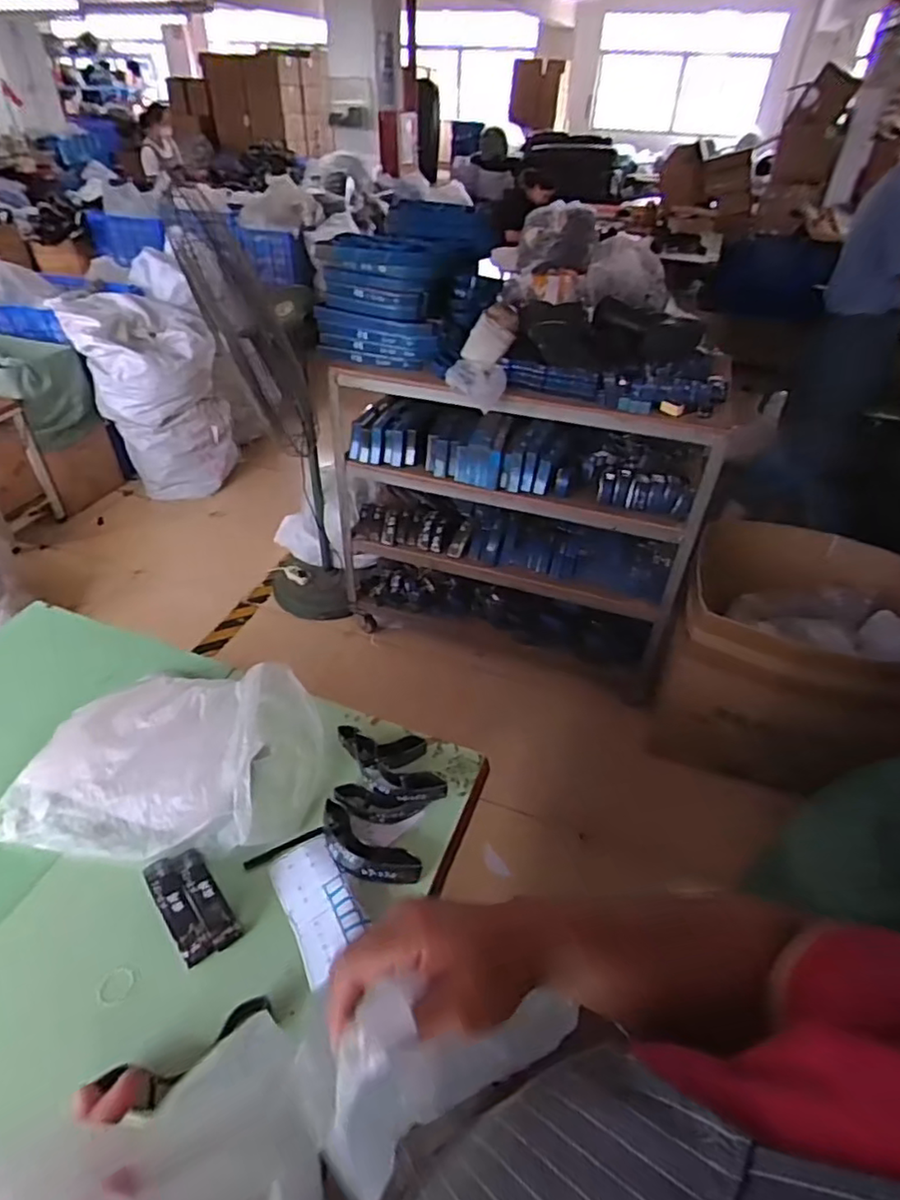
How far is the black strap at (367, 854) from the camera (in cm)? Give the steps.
Edges: (324, 815), (419, 880)
Real span: about 17.3 cm
Span in pixels = sqrt((419 - 324)^2 + (880 - 815)^2) = 115 px
Focal length: about 610 px
Depth = focal length * real span / span in pixels = 610 * 17.3 / 115 = 91.8 cm
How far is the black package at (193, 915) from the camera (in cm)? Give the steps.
Edges: (164, 857), (218, 952)
Real span: about 15.0 cm
Span in pixels = sqrt((218 - 164)^2 + (952 - 857)^2) = 109 px
Depth = focal length * real span / span in pixels = 610 * 15.0 / 109 = 83.9 cm
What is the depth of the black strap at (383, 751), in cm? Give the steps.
Edges: (338, 738), (426, 750)
Real span: about 15.4 cm
Span in pixels = sqrt((426 - 338)^2 + (750 - 738)^2) = 89 px
Depth = focal length * real span / span in pixels = 610 * 15.4 / 89 = 105.6 cm
